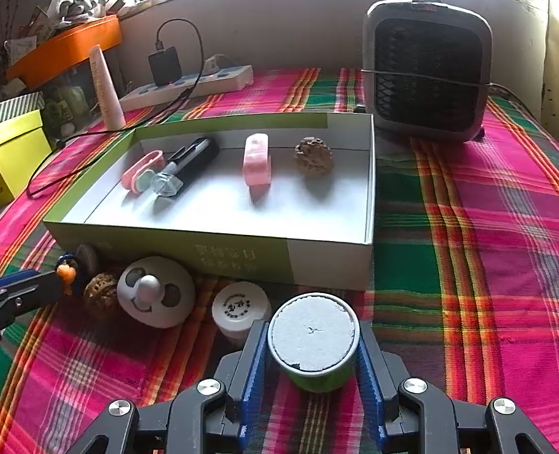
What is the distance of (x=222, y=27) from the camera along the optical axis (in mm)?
517

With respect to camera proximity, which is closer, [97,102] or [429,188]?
[429,188]

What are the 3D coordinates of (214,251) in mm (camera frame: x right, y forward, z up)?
(-33, 152, -12)

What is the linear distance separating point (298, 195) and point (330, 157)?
0.115 feet

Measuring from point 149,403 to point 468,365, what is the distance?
15.3 cm

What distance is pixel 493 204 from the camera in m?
0.18

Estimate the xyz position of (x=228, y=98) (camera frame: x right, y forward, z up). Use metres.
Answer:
(-0.077, 0.411, 0.188)

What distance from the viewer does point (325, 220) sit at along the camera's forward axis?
7.48 inches

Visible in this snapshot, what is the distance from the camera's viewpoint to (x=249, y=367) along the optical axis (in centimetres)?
8.5

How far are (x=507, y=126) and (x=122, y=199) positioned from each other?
0.43 m

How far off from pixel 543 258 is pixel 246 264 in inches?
7.35

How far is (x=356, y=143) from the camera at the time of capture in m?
0.24

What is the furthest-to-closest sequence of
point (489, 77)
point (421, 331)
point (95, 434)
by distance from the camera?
point (489, 77)
point (421, 331)
point (95, 434)

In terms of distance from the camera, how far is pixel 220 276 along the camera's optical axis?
169 mm

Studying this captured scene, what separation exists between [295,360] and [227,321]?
0.141ft

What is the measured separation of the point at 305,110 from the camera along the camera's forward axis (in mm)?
335

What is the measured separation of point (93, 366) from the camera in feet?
0.44

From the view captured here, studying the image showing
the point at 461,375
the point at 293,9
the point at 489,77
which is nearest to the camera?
the point at 461,375

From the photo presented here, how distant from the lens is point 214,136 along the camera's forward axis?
0.27 metres

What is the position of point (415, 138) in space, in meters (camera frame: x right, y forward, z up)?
(0.126, 0.257, 0.086)

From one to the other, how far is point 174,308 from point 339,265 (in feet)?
0.28

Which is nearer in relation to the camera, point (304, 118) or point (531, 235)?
point (531, 235)

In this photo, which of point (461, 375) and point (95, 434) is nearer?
point (95, 434)
